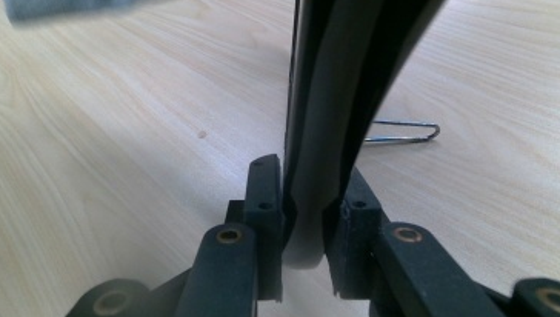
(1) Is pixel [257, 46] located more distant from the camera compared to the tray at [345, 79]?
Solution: Yes.
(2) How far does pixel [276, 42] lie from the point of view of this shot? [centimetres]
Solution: The depth of pixel [276, 42] is 26.6 centimetres.
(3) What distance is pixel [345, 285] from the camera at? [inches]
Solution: The range from the camera to pixel [345, 285] is 3.1 inches.
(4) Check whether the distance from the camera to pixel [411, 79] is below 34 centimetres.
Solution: Yes.
